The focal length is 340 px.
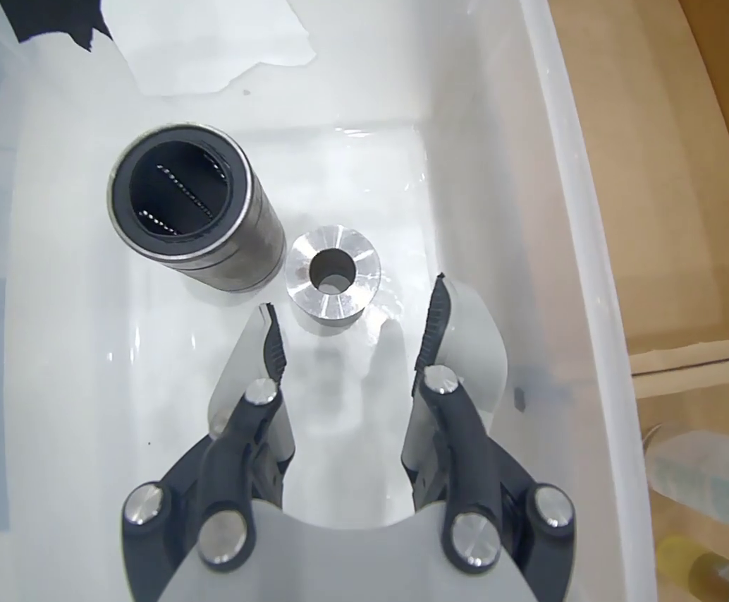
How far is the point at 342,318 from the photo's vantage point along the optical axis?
13.0 centimetres

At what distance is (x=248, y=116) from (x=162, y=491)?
6.94 inches

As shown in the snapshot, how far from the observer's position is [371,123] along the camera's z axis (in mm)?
190

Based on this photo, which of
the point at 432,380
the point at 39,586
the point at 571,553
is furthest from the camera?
the point at 39,586

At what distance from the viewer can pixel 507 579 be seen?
51 millimetres

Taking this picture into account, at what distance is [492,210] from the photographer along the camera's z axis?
0.135 m

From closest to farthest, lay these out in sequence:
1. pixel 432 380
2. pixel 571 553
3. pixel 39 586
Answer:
1. pixel 571 553
2. pixel 432 380
3. pixel 39 586

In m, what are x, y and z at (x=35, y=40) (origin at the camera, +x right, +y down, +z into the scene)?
(-0.124, -0.098, 0.114)

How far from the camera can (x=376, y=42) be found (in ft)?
0.464

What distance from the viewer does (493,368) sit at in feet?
0.324

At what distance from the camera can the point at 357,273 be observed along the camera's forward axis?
131mm

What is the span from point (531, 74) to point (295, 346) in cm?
14.9

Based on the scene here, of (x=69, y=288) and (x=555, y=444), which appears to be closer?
(x=555, y=444)

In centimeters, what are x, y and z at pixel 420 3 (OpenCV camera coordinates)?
(2.1, -11.5, 12.5)

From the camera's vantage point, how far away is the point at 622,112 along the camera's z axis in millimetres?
198

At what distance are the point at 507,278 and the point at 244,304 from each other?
12.9 centimetres

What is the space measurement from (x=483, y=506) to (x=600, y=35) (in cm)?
29.0

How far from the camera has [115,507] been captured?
15.9 centimetres

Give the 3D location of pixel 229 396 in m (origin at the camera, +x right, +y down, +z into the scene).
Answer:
(-0.037, 0.026, 0.091)

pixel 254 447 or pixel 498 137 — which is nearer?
pixel 254 447

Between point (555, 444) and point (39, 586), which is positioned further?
point (39, 586)

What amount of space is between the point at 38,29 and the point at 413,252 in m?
0.179

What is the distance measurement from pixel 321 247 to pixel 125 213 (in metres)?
0.068
